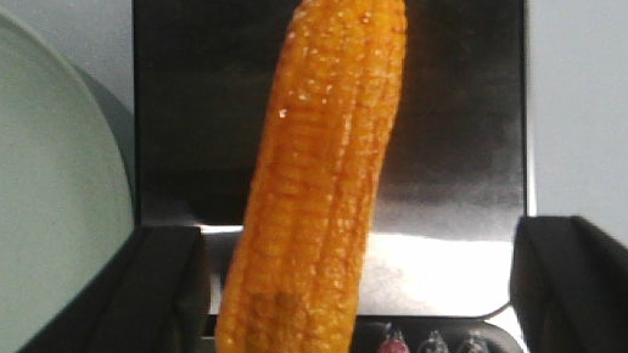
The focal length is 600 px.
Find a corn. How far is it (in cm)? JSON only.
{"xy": [318, 190], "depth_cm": 17.1}
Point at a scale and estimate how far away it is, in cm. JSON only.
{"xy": [472, 68], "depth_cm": 20.6}
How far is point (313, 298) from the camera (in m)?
0.170
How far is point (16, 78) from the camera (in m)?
0.241
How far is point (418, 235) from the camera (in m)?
0.207
